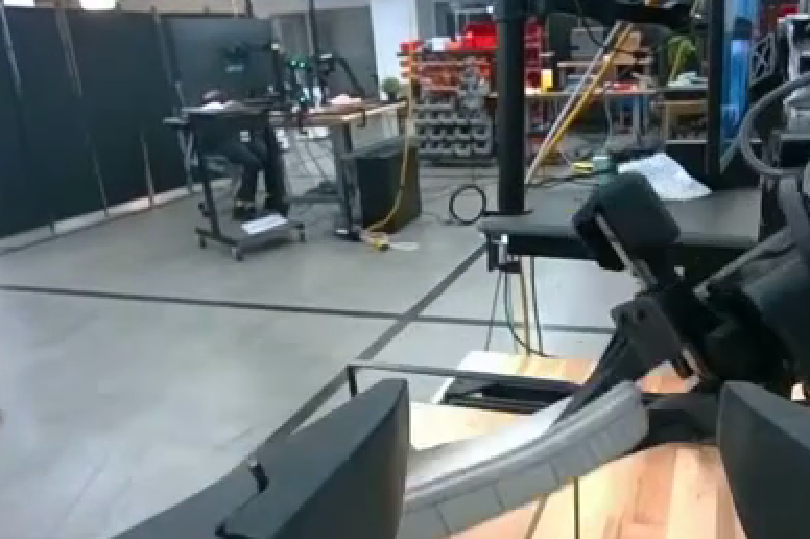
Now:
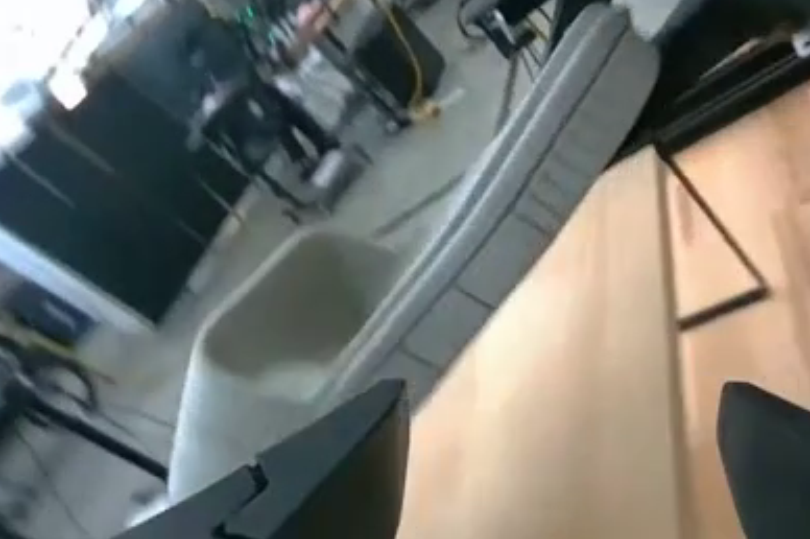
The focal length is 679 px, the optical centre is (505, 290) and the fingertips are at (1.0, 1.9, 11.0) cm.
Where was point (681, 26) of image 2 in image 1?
[662, 410]
